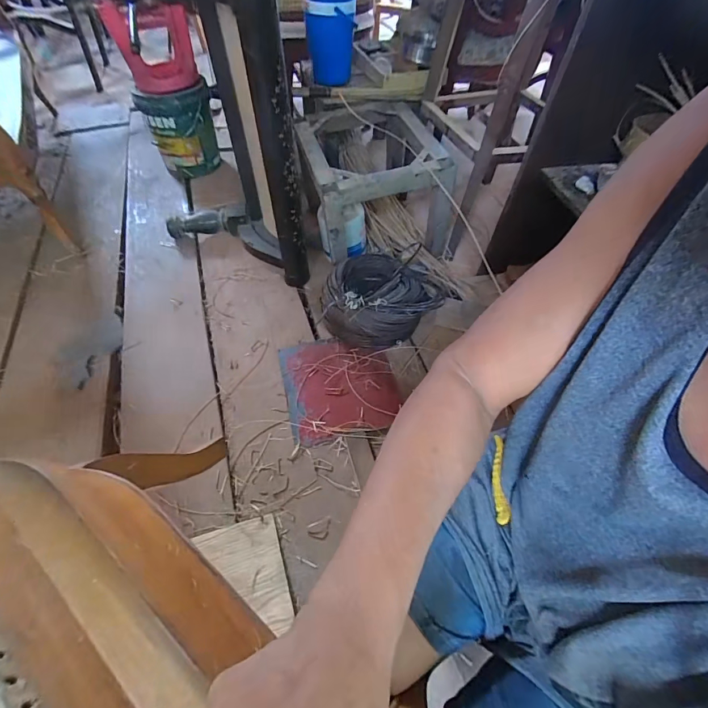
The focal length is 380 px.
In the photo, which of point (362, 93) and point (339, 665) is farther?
point (362, 93)

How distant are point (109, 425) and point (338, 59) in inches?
56.66

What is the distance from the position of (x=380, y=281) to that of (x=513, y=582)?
2.948ft

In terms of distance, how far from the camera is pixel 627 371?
0.759ft

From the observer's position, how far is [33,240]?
1473mm

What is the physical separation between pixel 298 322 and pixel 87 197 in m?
1.184

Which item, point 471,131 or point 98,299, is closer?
point 98,299

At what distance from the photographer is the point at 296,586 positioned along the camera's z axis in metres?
0.798

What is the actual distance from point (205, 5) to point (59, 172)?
1310mm

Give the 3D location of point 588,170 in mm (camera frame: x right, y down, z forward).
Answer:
(604, -473, 985)

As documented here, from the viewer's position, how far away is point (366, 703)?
0.182 metres

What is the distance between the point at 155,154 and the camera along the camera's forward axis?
1671 millimetres

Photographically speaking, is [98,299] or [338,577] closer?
[338,577]

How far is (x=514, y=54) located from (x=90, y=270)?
1382mm

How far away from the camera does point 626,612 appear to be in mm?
273

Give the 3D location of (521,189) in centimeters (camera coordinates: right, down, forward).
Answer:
(46.3, -45.5, 105.6)

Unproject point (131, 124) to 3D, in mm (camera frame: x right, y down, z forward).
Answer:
(-1157, -1193, 1986)

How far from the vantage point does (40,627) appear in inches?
8.47

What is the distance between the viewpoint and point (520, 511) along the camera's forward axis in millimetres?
392

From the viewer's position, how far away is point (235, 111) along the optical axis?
107.6 cm

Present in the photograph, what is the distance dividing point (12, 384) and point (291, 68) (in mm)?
1663

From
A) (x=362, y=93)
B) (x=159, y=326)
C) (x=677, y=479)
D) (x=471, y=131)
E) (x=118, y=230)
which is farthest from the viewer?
(x=471, y=131)

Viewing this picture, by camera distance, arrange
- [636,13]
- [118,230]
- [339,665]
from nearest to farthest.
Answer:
[339,665] → [636,13] → [118,230]
